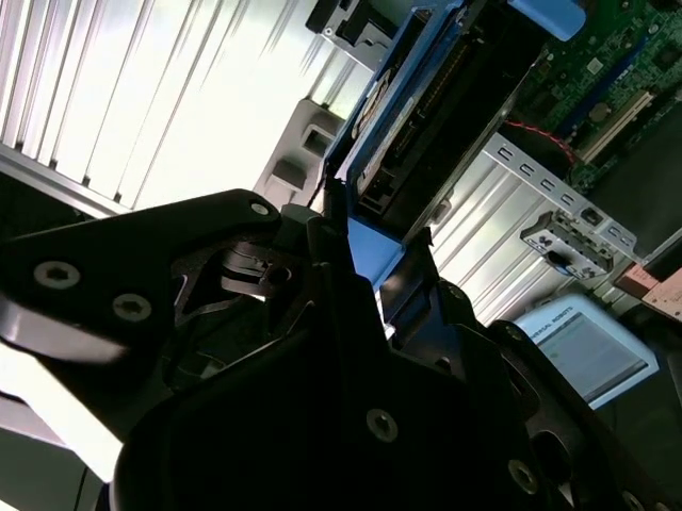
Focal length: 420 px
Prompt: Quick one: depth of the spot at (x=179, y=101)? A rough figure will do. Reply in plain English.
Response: It's 46 cm away.

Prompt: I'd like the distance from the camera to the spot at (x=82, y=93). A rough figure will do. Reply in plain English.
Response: It's roughly 45 cm from the lens.

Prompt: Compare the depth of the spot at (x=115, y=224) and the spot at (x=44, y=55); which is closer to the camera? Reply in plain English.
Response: Looks like the spot at (x=115, y=224).

